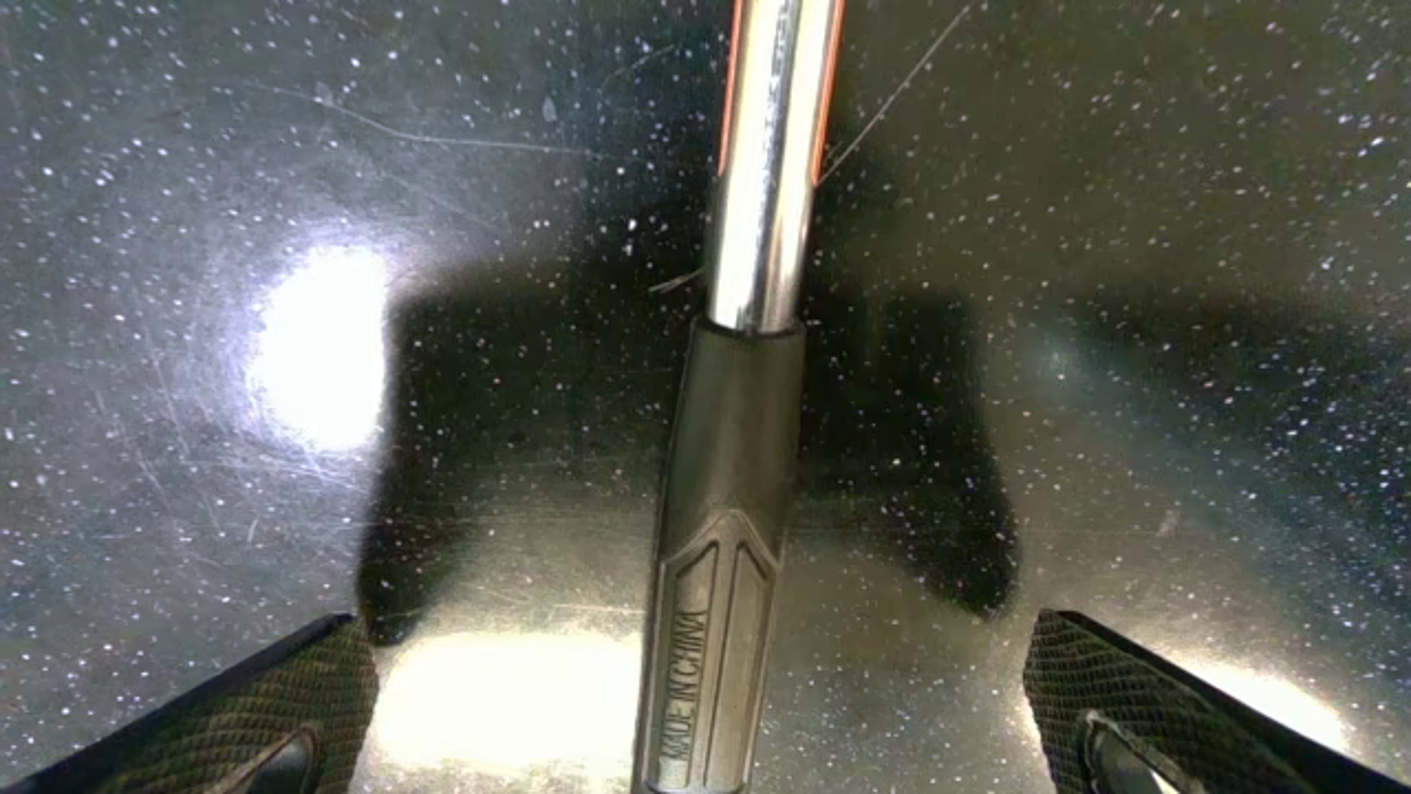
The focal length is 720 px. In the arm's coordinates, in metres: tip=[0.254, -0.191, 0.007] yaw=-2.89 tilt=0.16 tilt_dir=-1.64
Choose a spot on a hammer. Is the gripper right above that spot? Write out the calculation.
Hammer: pixel (728, 508)
Spot straight below the gripper: (703, 625)
Gap right in the picture ~ 0.002 m
Gap up in the picture ~ 0.023 m
Picture right, in the arm's axes = (cos(yaw), sin(yaw)) = (cos(-2.89), sin(-2.89)) = (-0.969, -0.249)
Picture up, in the arm's axes = (-sin(yaw), cos(yaw)) = (0.249, -0.969)
Move = gap right * picture right + gap up * picture up = 0.002 * (-0.969, -0.249) + 0.023 * (0.249, -0.969) = (0.004, -0.023) m
Goal = tip + move = (0.254, -0.191) + (0.004, -0.023) = (0.258, -0.214) m
Length of the move = sqrt(0.004**2 + (-0.023)**2) = 0.023 m
Lined up (within 0.02 m)? 0.023 >= 0.02, so no
